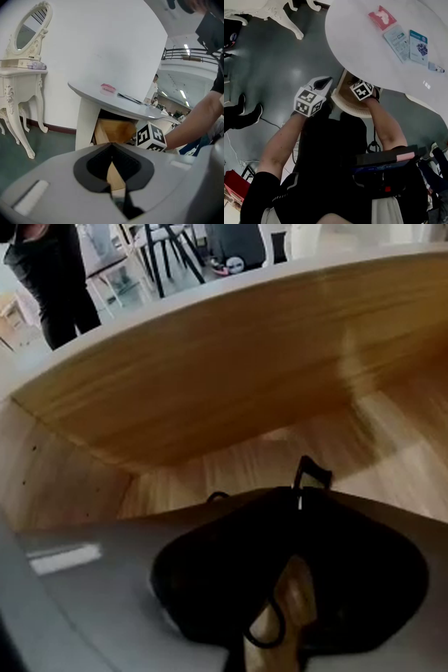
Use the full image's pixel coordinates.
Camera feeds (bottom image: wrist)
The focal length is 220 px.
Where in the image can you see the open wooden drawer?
(445, 372)

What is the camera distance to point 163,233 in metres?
1.142

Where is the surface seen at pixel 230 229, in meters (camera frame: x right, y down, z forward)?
(-0.089, -1.429, 1.042)

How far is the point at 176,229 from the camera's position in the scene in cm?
115.6

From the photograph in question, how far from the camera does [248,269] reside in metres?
1.278

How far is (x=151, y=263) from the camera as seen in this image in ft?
4.278

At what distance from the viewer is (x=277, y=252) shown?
43.74 inches

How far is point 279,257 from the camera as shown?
1.143 metres

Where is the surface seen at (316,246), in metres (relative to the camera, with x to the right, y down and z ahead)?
(0.212, -0.539, 0.389)

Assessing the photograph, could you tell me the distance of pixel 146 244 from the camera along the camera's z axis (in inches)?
46.30

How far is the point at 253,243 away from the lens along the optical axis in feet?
3.616
